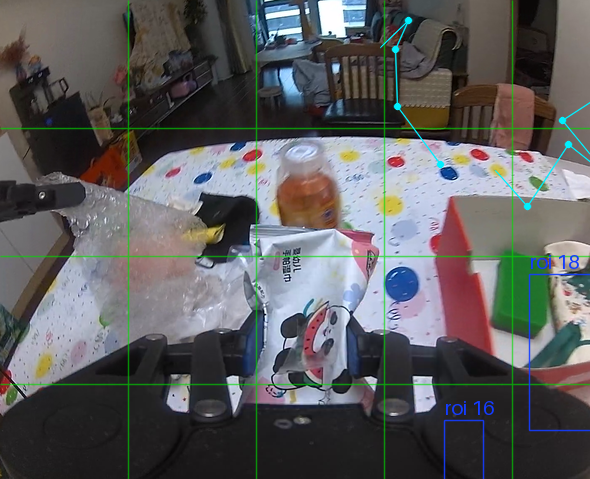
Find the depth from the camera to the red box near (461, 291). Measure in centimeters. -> Roughly 27.8 centimetres.
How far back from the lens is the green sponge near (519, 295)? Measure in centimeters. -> Looks like 29.2 centimetres.
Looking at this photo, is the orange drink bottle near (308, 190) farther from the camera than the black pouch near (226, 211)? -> no
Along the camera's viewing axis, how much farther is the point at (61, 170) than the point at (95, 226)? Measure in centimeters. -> Estimated 160.8 centimetres.
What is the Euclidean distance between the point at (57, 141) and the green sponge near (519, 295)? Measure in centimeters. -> They're about 258.0 centimetres apart.
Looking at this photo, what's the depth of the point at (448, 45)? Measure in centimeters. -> It's about 153.8 centimetres away.
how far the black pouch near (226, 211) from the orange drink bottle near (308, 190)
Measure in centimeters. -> ~22.2 centimetres
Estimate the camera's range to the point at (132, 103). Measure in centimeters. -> Somewhere near 268.3 centimetres.
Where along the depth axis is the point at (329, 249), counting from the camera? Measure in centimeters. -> Depth: 15.7 centimetres.
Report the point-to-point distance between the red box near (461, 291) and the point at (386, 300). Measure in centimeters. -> Straight line: 10.2 centimetres.
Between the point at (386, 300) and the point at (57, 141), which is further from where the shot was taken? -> The point at (57, 141) is farther.
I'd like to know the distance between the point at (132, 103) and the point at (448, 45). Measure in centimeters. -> About 289.1 centimetres, straight-line.
